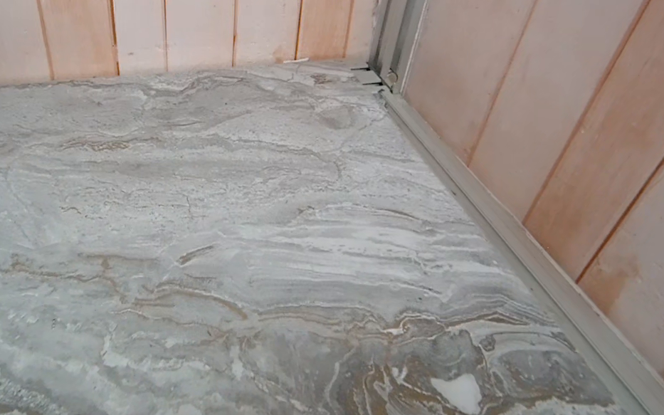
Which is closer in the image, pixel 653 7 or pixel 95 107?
pixel 653 7

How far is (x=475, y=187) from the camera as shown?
0.41 metres

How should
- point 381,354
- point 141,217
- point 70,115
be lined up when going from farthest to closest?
point 70,115 > point 141,217 > point 381,354

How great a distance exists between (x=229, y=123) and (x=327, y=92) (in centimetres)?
10.1

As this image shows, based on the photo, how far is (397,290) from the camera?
284mm

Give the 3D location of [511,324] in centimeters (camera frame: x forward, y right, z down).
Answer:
(28.2, 8.7, 5.5)

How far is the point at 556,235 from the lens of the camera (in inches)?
14.84

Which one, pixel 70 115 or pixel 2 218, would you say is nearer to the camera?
pixel 2 218

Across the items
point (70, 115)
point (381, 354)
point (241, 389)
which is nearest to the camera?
point (241, 389)

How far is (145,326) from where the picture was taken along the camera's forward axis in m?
0.23

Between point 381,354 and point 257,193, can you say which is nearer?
point 381,354

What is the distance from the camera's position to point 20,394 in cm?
19.5

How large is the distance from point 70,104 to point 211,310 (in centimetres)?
23.1

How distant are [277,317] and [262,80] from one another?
0.25 m

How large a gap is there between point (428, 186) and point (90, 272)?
0.23 metres

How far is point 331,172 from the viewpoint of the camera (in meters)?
0.35

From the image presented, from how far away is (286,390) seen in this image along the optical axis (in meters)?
0.23

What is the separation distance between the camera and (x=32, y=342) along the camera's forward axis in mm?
213

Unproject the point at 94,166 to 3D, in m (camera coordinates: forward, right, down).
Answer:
(0.311, -0.170, -0.027)

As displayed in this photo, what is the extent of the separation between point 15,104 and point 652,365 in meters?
0.47

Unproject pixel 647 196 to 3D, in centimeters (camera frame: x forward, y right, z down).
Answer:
(32.1, 16.9, -0.8)

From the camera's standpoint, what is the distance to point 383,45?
49.4 cm

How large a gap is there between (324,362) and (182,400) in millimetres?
70
